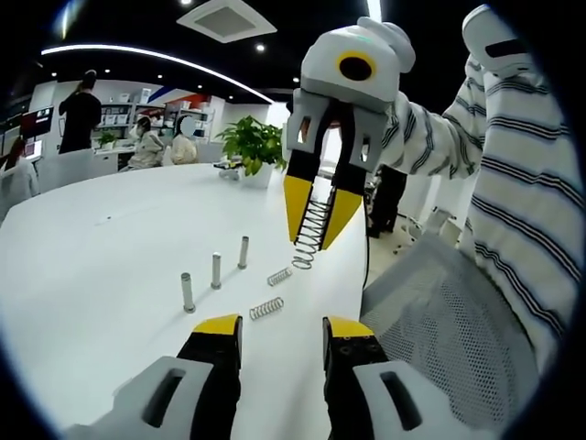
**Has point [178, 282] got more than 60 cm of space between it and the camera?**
No

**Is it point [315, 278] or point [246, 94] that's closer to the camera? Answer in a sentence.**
In this photo, of point [315, 278] and point [246, 94], the one closer to the camera is point [315, 278].

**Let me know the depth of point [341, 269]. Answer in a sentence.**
The photo places point [341, 269] at a depth of 39.6 cm.

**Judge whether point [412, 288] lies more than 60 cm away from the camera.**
No

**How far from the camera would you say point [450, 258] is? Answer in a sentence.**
Point [450, 258] has a depth from the camera of 20.4 cm.

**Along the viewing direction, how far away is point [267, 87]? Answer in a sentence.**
The photo places point [267, 87] at a depth of 450.3 cm.

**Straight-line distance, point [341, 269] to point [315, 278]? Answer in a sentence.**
The distance of point [341, 269] from point [315, 278] is about 7.9 cm.

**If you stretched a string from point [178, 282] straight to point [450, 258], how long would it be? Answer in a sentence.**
Point [178, 282] and point [450, 258] are 40.3 cm apart.

